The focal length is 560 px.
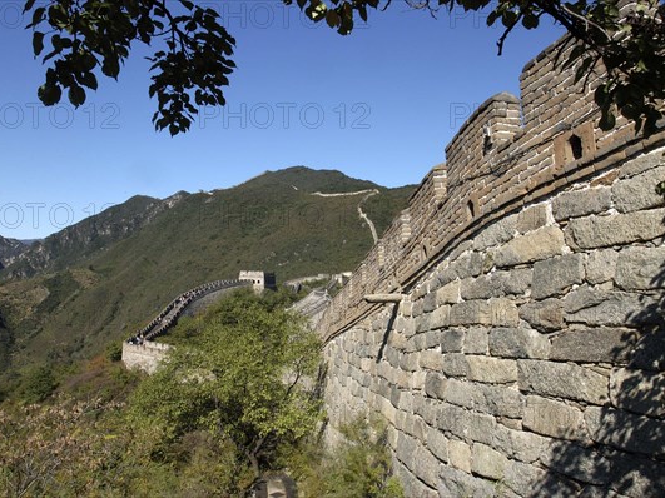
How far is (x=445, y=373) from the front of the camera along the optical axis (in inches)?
175

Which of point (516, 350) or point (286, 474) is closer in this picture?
point (516, 350)

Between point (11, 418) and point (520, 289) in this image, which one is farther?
point (11, 418)

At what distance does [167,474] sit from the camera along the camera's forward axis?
354 inches

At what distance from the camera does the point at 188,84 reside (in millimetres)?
2852

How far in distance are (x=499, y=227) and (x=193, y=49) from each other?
2300 mm

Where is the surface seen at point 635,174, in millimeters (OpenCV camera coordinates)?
(1492, -367, 2779)

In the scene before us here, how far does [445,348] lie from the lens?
4.49m

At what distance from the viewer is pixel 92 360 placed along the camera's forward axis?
41.8m

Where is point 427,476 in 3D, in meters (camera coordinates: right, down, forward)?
(0.76, 1.82, 4.48)

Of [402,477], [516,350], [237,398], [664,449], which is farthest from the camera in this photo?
[237,398]

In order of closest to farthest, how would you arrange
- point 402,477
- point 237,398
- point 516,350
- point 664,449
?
point 664,449 < point 516,350 < point 402,477 < point 237,398

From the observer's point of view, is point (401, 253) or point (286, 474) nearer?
point (401, 253)

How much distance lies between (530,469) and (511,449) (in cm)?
19

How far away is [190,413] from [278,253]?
58.8 metres

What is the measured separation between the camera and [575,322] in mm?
3016

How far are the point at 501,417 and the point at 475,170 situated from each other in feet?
5.90

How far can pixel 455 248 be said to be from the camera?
452cm

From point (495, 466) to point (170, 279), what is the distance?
75759 millimetres

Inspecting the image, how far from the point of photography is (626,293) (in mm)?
2739

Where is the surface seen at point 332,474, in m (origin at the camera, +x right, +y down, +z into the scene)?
(0.00, 2.36, 5.82)

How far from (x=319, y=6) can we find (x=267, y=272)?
5984 centimetres

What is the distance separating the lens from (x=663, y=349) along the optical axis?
2.52 m
